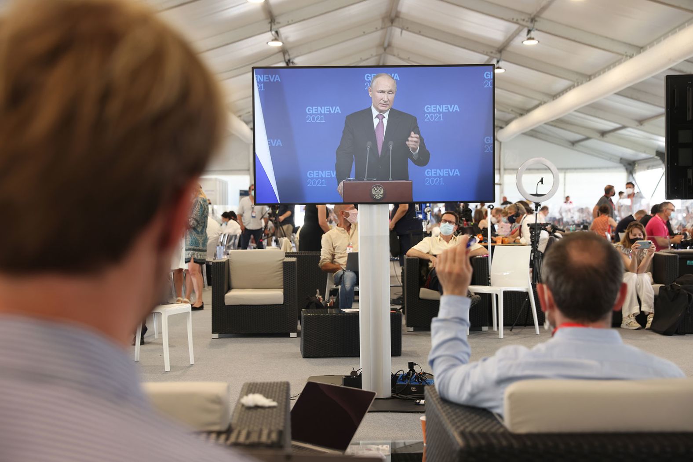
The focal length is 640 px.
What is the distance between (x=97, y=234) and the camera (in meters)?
0.33

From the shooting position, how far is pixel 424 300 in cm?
614

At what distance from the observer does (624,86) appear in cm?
1121

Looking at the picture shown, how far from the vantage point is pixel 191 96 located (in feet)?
1.15

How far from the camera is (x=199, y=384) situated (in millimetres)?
1452

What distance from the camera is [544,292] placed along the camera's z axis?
1.70 m

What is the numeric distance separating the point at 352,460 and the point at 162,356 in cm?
438

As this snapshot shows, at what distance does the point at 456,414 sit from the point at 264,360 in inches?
137

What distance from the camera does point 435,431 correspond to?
1755 mm

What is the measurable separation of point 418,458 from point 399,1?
10.5 m

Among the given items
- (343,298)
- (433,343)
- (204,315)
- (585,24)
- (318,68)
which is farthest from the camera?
(585,24)

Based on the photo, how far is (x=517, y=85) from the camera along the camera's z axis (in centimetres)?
1566

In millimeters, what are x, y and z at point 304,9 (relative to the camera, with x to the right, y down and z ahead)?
(-688, -3667, 10570)

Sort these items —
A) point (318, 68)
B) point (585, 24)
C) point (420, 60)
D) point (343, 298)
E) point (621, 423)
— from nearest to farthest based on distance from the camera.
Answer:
point (621, 423), point (318, 68), point (343, 298), point (585, 24), point (420, 60)

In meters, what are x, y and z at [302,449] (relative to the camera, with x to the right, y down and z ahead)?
(-0.15, 0.76, 2.23)

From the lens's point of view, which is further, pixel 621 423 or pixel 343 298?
pixel 343 298

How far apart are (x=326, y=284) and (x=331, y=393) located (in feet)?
14.7

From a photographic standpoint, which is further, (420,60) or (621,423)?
(420,60)

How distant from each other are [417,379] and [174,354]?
2.24 meters

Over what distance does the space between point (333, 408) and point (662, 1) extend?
823 centimetres

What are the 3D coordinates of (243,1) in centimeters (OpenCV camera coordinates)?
(-151, -335, 934)

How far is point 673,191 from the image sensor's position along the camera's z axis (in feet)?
14.1

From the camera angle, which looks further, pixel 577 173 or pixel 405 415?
pixel 577 173
